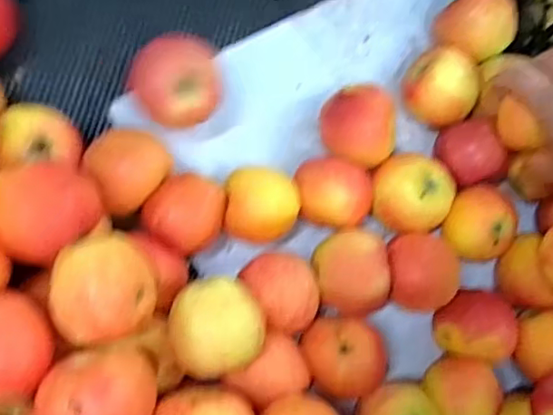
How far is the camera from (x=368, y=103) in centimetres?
49.0

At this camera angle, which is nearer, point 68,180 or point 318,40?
point 68,180

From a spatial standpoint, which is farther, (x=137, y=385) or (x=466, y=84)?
(x=466, y=84)

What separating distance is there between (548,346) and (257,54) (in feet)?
1.169

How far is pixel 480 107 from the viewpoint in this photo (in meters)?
0.530

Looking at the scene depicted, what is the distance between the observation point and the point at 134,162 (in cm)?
44.6

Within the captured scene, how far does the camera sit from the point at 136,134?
460 mm

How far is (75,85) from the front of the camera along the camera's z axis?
50.3 centimetres

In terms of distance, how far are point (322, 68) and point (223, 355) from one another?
0.290 m

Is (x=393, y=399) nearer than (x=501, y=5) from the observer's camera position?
Yes

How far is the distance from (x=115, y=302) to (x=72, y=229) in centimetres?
5.6

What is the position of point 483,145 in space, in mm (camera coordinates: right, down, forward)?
(180, -54, 505)

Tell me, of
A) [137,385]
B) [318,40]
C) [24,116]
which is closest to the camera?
[137,385]

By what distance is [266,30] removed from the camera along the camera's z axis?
53.9 centimetres

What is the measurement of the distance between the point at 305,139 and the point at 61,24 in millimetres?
237

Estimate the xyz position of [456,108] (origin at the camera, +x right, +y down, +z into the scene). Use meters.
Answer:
(0.157, -0.087, 0.508)

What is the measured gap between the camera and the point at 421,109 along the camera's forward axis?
516 millimetres

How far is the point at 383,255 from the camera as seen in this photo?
0.471m

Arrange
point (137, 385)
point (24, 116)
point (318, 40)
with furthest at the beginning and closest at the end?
point (318, 40) → point (24, 116) → point (137, 385)

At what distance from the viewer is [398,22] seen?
1.875 ft

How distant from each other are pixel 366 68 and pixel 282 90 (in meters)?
0.087

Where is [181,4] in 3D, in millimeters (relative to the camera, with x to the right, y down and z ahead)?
(-88, -189, 540)

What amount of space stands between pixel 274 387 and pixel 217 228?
13.0 centimetres
